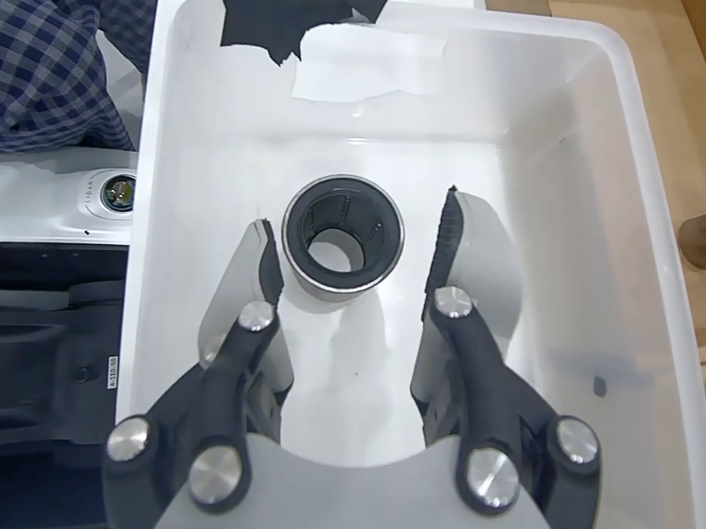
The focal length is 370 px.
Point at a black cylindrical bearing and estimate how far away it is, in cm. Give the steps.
Position in the image: (354, 206)
Opposite edges: (315, 180), (369, 288)
Size in the image = √((369 - 315)² + (288 - 180)²) = 121 px
Physical size ≈ 5.2 cm
Depth = focal length × physical size / size in the image = 370 × 5.2 / 121 = 15.9 cm
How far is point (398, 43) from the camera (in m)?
0.17
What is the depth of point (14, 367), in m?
0.43
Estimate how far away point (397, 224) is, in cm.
15.9
